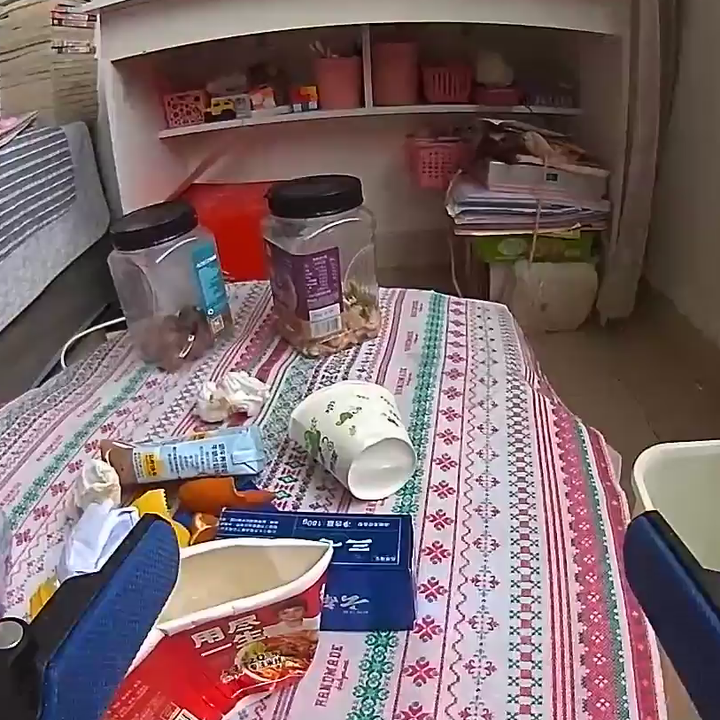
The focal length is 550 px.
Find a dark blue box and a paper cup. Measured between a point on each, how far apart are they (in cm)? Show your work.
Dark blue box: at (367, 594), depth ≈ 27.2 cm
Paper cup: at (348, 426), depth ≈ 37.4 cm
Difference in the image plane ≈ 8.2 cm
Depth difference = 37.4 − 27.2 = 10.2 cm
Total distance = √(difference in the image plane² + depth difference²) = √(8.2² + 10.2²) = 13.1 cm
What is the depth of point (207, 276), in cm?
53.5
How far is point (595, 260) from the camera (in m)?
1.081
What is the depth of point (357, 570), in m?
0.264
